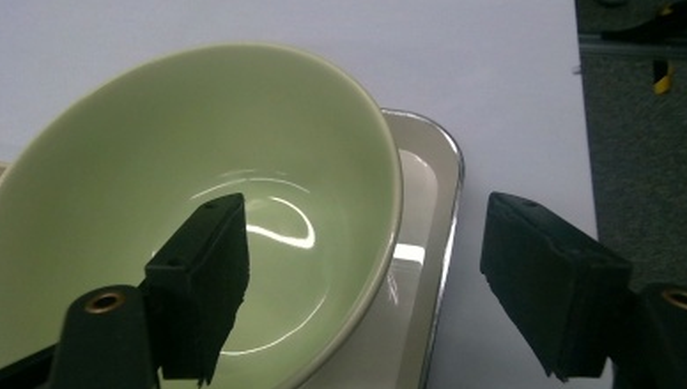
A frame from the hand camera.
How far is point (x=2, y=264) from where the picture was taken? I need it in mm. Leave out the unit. 107
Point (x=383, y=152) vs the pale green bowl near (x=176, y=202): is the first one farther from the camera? no
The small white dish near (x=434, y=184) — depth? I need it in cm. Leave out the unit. 17.2
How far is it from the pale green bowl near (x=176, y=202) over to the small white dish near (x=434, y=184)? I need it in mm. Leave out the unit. 111
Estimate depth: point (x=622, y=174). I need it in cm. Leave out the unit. 89.6
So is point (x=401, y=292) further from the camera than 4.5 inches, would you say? yes
